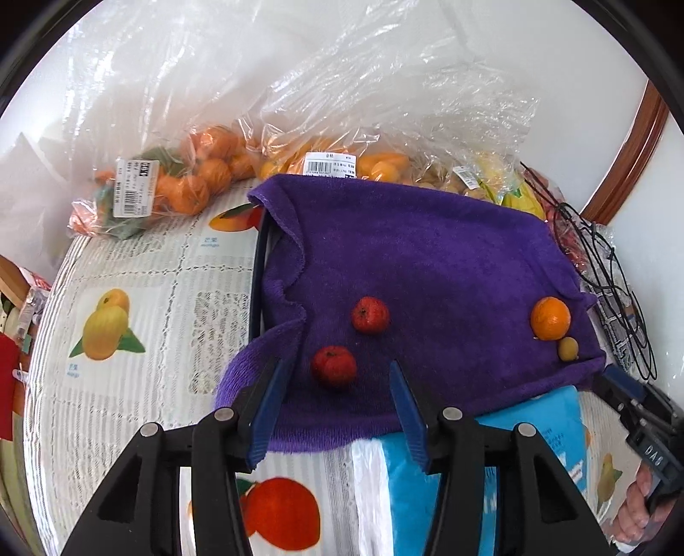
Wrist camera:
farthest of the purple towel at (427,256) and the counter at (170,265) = The purple towel.
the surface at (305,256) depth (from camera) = 210 mm.
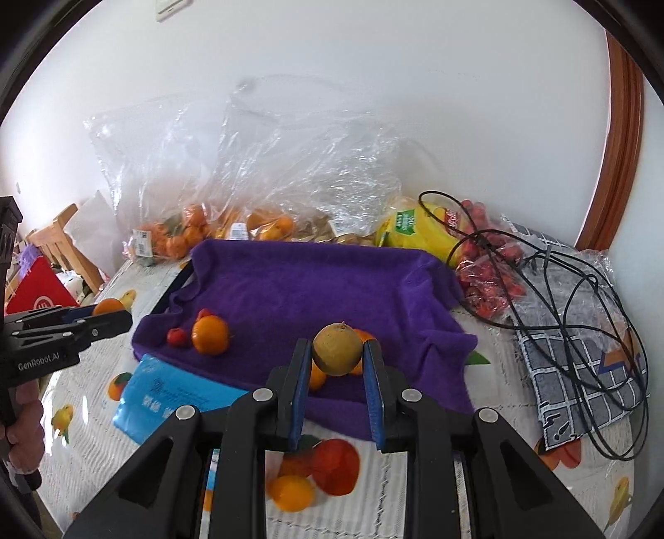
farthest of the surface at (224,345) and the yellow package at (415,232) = The yellow package at (415,232).
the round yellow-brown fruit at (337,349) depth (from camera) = 114 mm.
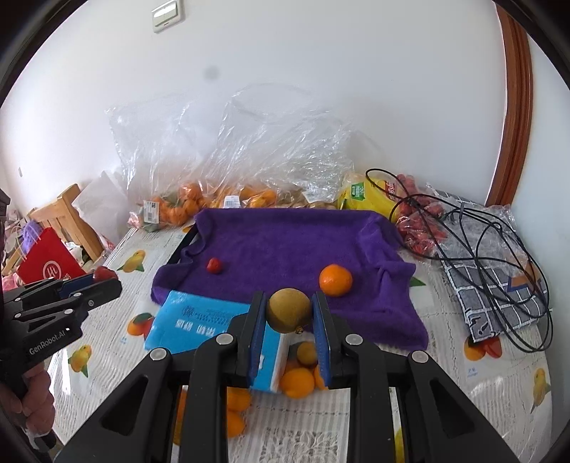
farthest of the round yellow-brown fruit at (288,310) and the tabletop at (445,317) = The tabletop.
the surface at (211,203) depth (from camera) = 463 mm.
